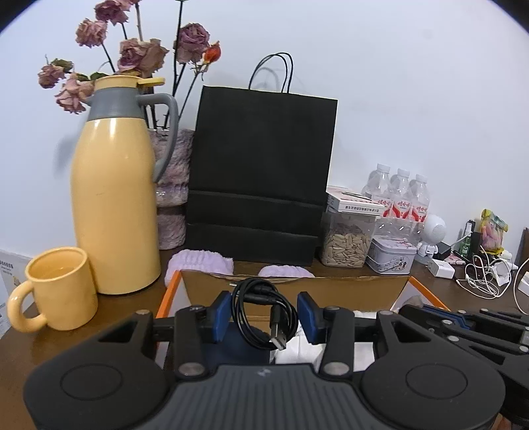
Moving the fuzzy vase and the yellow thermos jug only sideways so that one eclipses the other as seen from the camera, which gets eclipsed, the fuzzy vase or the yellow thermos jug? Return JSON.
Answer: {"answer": "the fuzzy vase"}
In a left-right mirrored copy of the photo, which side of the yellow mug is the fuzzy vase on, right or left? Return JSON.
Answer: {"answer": "left"}
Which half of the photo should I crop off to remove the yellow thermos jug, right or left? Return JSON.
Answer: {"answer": "left"}
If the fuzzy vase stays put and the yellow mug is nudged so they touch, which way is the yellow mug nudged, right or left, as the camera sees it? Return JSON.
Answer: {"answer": "right"}
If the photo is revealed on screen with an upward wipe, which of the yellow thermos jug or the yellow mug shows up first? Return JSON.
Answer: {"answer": "the yellow mug"}
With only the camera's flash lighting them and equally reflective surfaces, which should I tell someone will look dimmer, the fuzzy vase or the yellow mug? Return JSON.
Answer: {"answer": "the fuzzy vase"}
